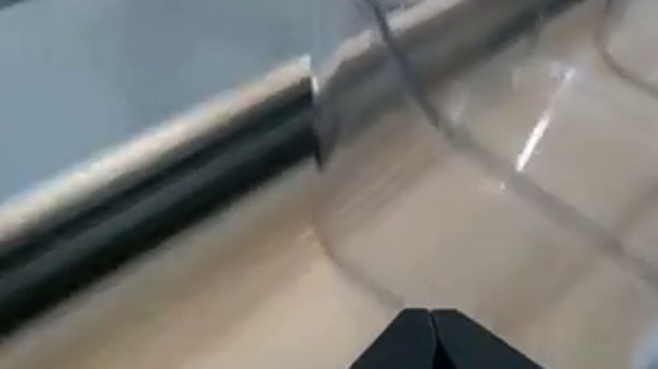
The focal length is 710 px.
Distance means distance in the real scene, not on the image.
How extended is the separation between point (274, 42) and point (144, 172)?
4.859ft

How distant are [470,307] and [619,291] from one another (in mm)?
54

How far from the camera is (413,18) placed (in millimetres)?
295

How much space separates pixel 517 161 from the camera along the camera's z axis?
26.6 centimetres

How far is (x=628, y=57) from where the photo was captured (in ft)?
1.039

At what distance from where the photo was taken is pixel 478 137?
0.897 feet

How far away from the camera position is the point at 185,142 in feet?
0.779

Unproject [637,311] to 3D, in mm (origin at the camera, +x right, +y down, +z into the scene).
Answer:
(103, 42, 226)

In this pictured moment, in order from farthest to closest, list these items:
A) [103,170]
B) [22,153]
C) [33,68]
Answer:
[33,68]
[22,153]
[103,170]

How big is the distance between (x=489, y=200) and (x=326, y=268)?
0.067m

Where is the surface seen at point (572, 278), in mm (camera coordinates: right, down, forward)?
(83, 32, 233)

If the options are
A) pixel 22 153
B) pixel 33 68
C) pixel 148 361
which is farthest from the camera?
pixel 33 68

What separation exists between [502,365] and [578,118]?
227 millimetres

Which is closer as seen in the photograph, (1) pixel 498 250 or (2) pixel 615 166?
(1) pixel 498 250

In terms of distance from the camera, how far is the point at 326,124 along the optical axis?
0.863ft

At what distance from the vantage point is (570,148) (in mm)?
273

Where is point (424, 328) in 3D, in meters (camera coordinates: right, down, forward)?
(0.013, 0.020, 0.095)

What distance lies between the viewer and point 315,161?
0.257 m

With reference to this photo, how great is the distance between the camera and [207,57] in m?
1.616

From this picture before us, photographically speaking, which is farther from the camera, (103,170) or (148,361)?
(103,170)

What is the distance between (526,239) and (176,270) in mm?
118

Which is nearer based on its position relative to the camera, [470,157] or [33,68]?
[470,157]

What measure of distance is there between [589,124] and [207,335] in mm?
176
